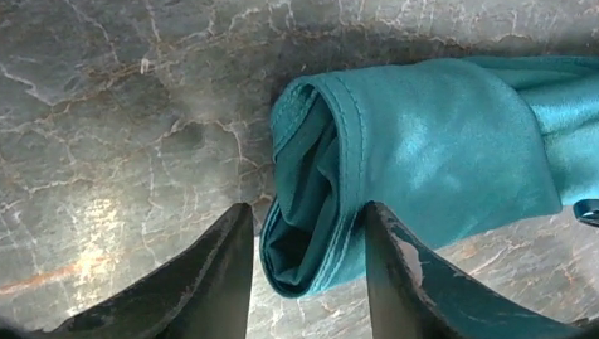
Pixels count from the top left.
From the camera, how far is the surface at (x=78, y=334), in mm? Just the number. 68
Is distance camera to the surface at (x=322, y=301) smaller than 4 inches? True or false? False
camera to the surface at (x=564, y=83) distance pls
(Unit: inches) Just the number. 7.3
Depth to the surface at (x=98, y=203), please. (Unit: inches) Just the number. 5.7
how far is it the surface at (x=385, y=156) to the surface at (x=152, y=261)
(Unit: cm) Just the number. 7.9
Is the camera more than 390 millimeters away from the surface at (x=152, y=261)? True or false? False
